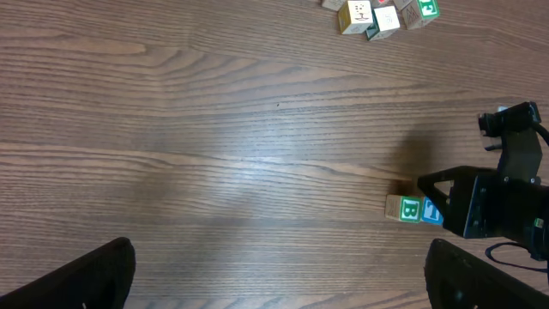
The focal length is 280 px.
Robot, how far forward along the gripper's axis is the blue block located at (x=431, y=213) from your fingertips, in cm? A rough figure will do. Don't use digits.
Twenty-one centimetres.
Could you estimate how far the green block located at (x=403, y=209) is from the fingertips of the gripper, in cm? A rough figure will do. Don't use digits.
Twenty-nine centimetres.
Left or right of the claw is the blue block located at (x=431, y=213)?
Right.
